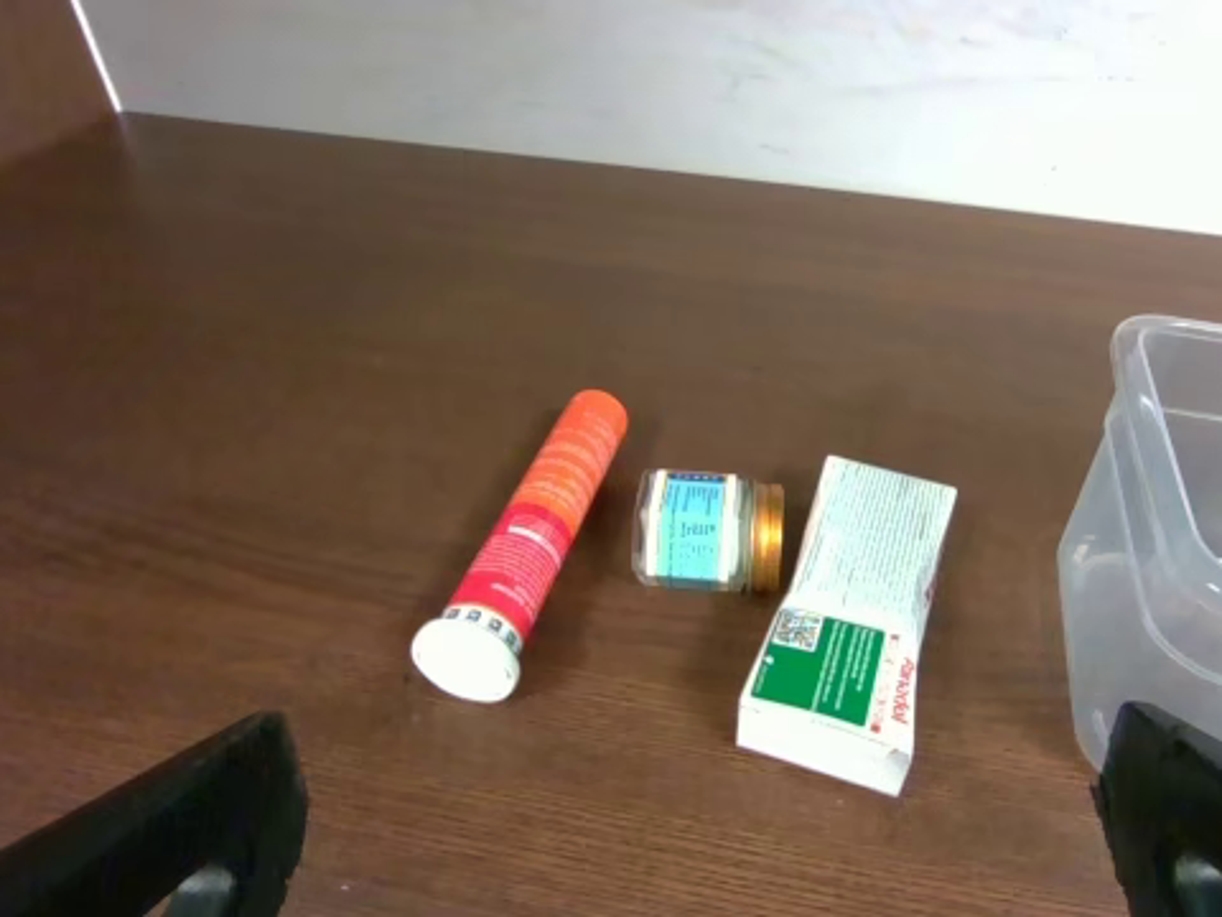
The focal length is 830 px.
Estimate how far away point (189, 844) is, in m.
0.075
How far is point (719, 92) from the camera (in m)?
0.561
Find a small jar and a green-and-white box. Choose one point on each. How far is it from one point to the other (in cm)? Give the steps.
Small jar: pixel (709, 531), depth ≈ 28.3 cm
Green-and-white box: pixel (854, 625), depth ≈ 25.9 cm
Offset in the image plane ≈ 5.3 cm
Depth offset = 28.3 − 25.9 = 2.4 cm
Straight-line distance = √(offset in the image plane² + depth offset²) = √(5.3² + 2.4²) = 5.8 cm
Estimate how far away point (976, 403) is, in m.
0.408
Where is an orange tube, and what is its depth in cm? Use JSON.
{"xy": [530, 541], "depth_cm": 28.3}
